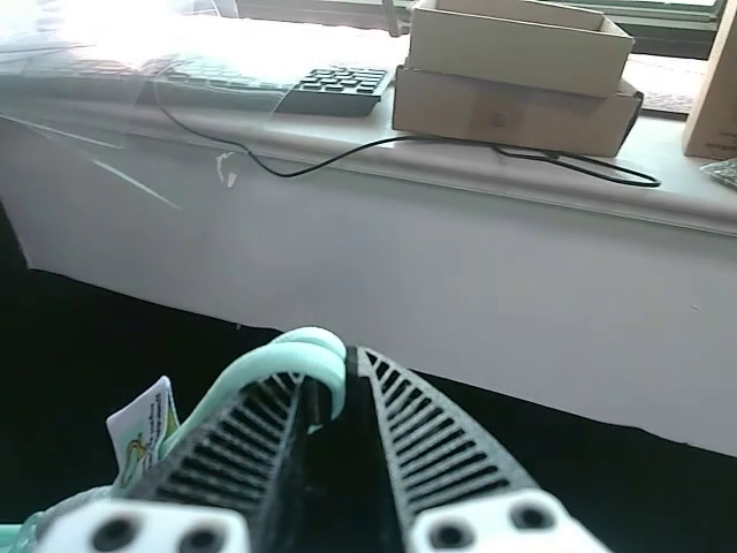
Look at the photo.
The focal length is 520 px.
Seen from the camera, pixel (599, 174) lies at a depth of 44 cm.
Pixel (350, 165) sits 46 cm from the camera.
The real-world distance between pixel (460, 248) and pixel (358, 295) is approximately 12 cm.
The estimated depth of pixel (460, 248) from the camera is 48 cm.
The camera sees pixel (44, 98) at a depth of 47 cm.
